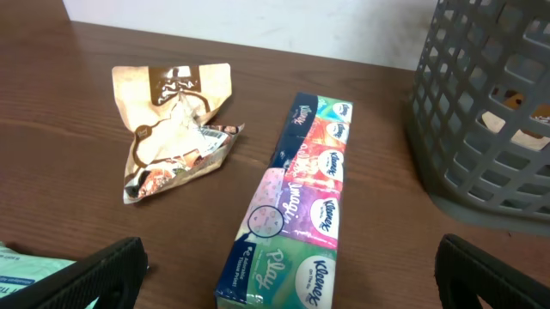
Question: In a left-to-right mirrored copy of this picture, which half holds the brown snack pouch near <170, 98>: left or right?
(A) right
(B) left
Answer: A

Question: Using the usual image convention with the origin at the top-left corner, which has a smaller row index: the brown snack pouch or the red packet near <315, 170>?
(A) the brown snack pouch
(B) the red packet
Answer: A

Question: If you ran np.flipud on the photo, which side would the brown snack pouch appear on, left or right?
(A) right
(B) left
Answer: B

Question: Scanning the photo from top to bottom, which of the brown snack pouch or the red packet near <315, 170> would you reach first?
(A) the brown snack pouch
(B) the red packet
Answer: A

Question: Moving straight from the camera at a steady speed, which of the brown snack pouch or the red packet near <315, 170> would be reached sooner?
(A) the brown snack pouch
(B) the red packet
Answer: B

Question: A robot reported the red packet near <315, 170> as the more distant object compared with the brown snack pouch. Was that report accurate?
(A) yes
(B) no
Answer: B

